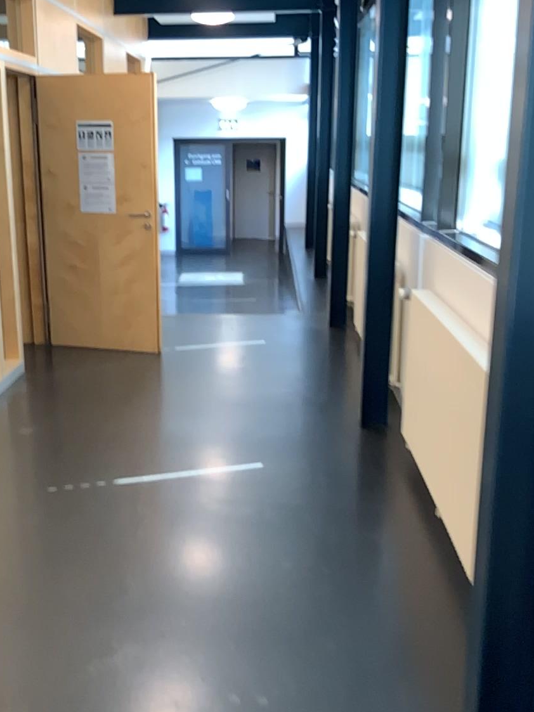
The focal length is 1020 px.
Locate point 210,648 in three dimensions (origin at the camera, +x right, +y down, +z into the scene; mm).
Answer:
(-179, 943, 3215)

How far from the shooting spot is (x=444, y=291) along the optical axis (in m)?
4.50

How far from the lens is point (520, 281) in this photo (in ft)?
7.72

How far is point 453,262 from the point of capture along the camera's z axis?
4.48m

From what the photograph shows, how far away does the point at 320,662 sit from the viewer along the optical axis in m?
3.14

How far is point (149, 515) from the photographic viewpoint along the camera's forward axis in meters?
4.34

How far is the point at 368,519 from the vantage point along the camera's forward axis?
14.3 ft

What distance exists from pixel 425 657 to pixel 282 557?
0.90 m

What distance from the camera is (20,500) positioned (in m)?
4.50

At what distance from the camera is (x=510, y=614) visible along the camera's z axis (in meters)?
2.51

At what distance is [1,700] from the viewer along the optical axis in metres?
2.87

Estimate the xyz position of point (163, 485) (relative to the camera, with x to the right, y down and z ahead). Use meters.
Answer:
(-0.48, 0.61, 4.68)

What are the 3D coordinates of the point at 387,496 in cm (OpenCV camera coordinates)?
(55, 64, 466)
